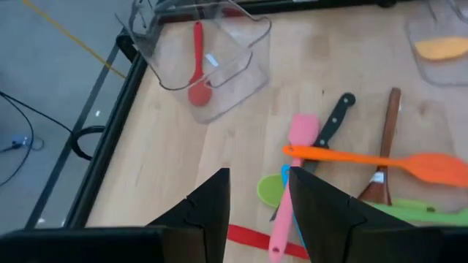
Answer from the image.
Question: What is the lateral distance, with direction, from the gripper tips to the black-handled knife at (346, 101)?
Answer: Right: 0.14 m

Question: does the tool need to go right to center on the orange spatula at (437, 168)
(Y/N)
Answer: Y

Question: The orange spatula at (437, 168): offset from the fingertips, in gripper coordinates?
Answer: Right: 0.22 m, down: 0.07 m and forward: 0.14 m

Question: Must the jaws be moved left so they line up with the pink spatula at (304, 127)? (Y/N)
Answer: N

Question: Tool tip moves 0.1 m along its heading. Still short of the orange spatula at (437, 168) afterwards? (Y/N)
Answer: Y

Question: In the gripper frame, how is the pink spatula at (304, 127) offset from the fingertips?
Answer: Right: 0.09 m, down: 0.05 m and forward: 0.22 m

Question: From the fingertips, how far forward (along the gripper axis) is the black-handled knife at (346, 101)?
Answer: Approximately 0.23 m

